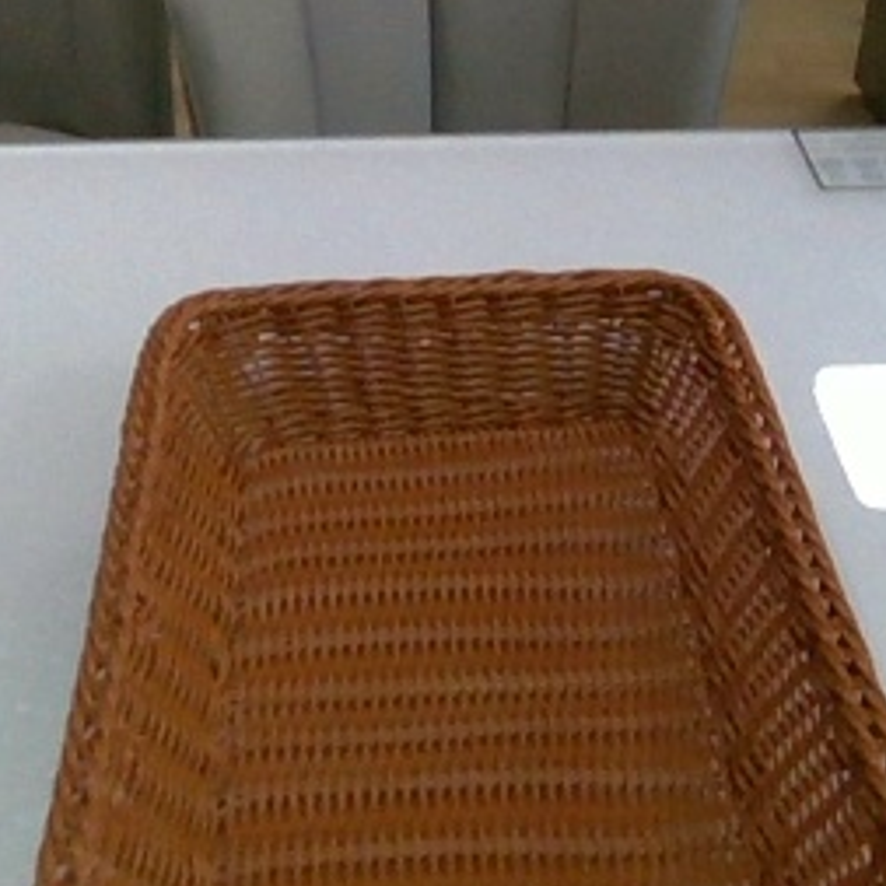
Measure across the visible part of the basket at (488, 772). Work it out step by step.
Physical size ≈ 24.0 cm
Edge pixels: (79, 691), (878, 685)
Size in the image = √((878 - 79)² + (691 - 685)²) = 799 px
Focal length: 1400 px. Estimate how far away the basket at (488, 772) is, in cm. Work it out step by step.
Depth = focal length · physical size / size in the image = 1400 · 24.0 / 799 = 42.1 cm
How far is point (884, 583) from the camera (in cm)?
54.6
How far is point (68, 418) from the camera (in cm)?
63.3
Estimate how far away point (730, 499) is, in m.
0.511
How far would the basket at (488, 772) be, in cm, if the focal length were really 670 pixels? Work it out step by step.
Depth = focal length · physical size / size in the image = 670 · 24.0 / 799 = 20.1 cm
